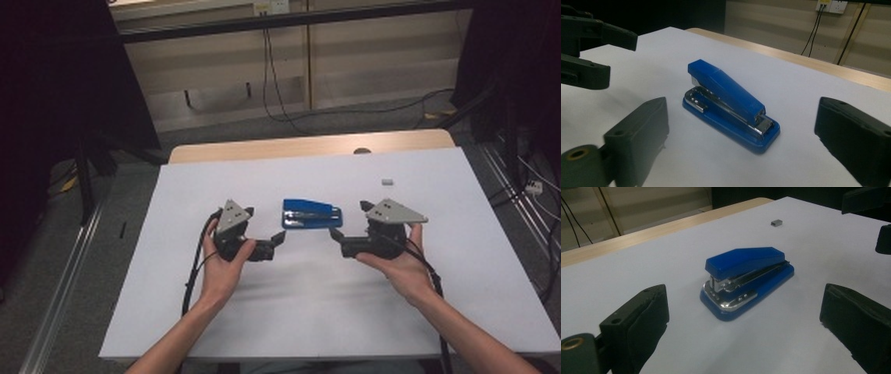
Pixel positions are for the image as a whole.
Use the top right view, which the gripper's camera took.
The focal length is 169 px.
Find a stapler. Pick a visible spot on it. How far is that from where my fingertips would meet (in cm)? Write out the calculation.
Where the fingertips would meet: at (738, 106), depth ≈ 11.2 cm
Stapler: at (728, 105), depth ≈ 19.5 cm
Forward = object depth - fingertip depth = 19.5 - 11.2 = 8.3 cm
Right of the fingertips ≈ -0.5 cm
Down from the fingertips ≈ 0.5 cm
Total distance = sqrt(forward^2 + right^2 + down^2) = sqrt(8.3^2 + (-0.5)^2 + 0.5^2) = 8.3 cm
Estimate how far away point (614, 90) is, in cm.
27.0
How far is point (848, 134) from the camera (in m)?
0.07
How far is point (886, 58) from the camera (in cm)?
109.4
